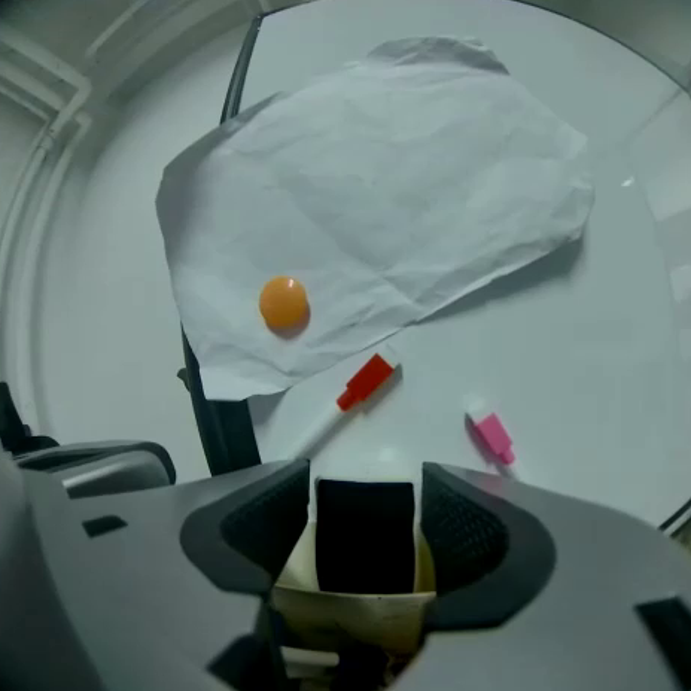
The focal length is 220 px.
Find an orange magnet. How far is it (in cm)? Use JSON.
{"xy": [282, 304], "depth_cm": 12.2}
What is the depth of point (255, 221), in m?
0.13
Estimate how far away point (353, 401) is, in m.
0.12
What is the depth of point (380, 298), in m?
0.12
